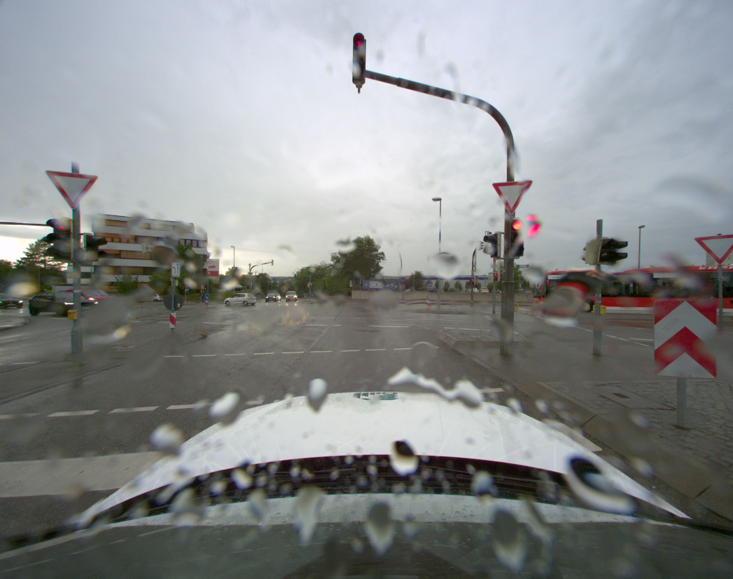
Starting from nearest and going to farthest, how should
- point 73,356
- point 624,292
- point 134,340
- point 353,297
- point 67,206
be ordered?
point 67,206 → point 73,356 → point 134,340 → point 624,292 → point 353,297

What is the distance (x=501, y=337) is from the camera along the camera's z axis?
6385 millimetres

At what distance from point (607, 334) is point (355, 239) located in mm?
47889

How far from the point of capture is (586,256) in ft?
22.4

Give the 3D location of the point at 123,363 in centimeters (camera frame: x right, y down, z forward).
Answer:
(-537, 163, 593)

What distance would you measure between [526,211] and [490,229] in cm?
83

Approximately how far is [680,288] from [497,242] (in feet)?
66.8

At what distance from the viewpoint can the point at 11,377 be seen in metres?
5.07

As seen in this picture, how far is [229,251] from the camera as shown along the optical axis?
3848 centimetres

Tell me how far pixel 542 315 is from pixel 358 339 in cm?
1373

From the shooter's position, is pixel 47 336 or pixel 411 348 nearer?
pixel 411 348

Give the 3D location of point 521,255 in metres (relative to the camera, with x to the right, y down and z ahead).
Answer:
(3.31, -0.71, 6.04)

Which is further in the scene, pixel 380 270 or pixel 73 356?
pixel 380 270

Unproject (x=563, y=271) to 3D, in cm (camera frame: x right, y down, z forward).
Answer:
(1369, -117, 1959)

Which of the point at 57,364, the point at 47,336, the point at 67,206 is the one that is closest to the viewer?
the point at 67,206

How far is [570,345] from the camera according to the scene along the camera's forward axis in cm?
788

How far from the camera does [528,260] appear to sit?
246 inches

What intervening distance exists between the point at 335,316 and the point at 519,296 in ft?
82.0

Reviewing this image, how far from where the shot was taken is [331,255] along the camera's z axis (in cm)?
5944

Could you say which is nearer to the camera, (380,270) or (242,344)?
(242,344)

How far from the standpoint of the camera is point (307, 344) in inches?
308

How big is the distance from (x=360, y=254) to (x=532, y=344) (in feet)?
133

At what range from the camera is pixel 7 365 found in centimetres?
601
